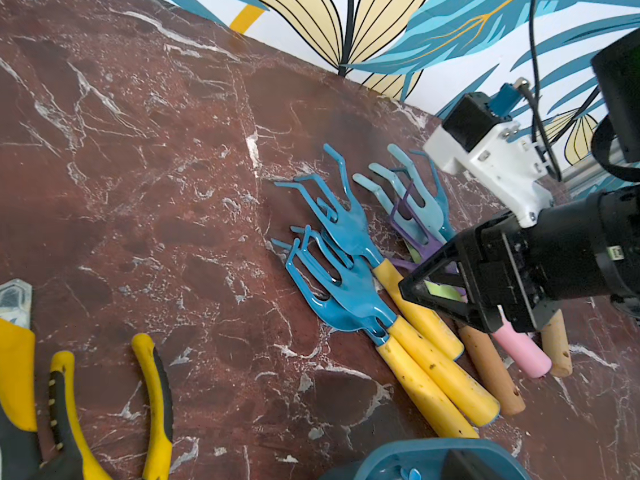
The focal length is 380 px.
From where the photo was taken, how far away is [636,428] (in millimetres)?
515

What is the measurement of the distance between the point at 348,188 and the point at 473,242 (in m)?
0.162

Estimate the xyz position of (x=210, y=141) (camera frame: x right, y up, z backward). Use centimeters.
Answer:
(-9.9, 8.2, -33.1)

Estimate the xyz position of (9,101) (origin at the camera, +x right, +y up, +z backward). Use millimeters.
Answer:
(-220, 92, -240)

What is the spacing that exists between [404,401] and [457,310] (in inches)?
3.48

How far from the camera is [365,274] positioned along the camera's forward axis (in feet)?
1.142

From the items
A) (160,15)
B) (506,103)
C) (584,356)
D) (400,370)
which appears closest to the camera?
(506,103)

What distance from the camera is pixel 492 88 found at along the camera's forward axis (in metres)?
0.595

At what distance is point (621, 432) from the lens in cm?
49.3

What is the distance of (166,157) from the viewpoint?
0.296 m

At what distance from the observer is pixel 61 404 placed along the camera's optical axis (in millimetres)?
171

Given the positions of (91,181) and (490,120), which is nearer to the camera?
(91,181)

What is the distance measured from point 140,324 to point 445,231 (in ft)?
1.098

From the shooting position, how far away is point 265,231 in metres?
0.321

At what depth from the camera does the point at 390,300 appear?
36.8 cm

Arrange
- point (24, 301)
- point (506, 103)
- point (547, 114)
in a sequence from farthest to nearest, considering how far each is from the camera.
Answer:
point (547, 114) → point (506, 103) → point (24, 301)

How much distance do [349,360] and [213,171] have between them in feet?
0.609

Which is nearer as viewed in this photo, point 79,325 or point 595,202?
point 79,325

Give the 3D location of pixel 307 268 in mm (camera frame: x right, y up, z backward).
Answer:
(-13, -23, -327)

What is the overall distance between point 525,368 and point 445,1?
37.9 cm

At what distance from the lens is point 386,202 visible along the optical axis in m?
0.416

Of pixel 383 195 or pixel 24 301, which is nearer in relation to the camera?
pixel 24 301

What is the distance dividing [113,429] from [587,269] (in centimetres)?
28.4
